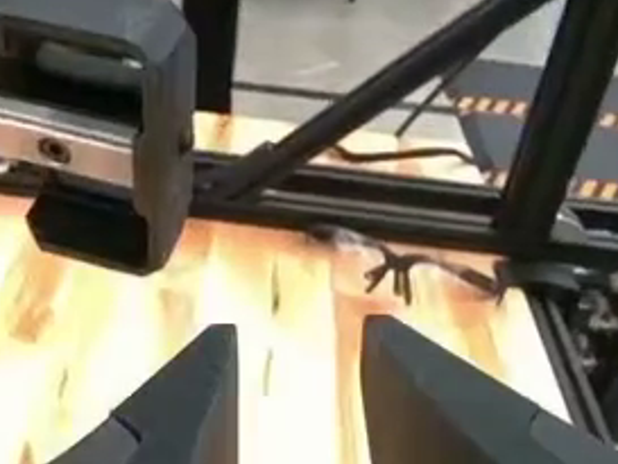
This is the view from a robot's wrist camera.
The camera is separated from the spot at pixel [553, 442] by 7 centimetres.
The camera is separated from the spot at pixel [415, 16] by 328 centimetres.
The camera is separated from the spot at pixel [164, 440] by 7 centimetres.
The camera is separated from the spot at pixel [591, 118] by 52 centimetres.
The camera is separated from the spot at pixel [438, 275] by 54 centimetres.
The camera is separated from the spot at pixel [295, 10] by 313 centimetres.
